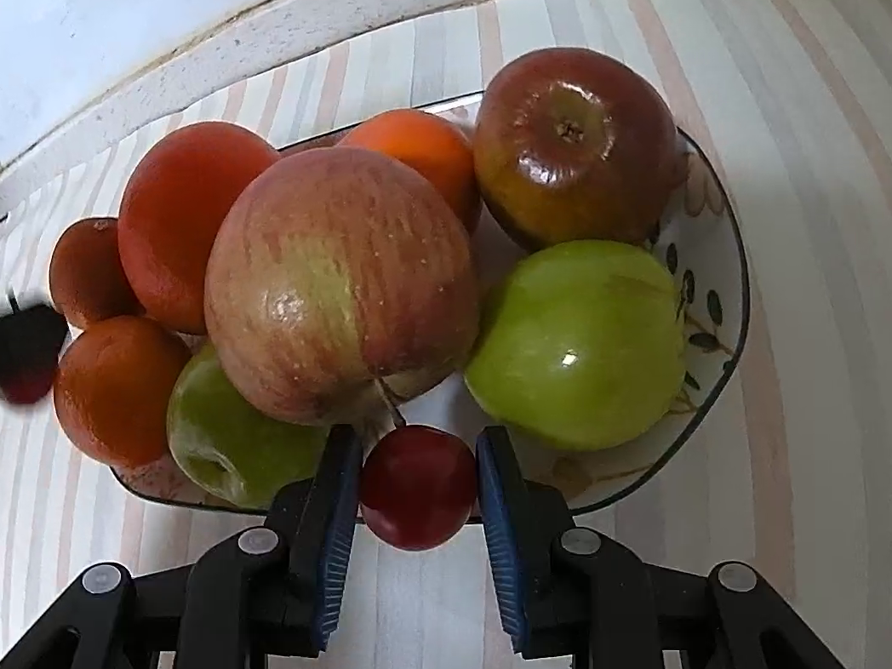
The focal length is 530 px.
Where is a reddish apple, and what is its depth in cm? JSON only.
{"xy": [342, 287], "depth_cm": 9.7}
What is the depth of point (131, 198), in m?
0.17
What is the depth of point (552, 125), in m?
0.13
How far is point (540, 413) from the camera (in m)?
0.12
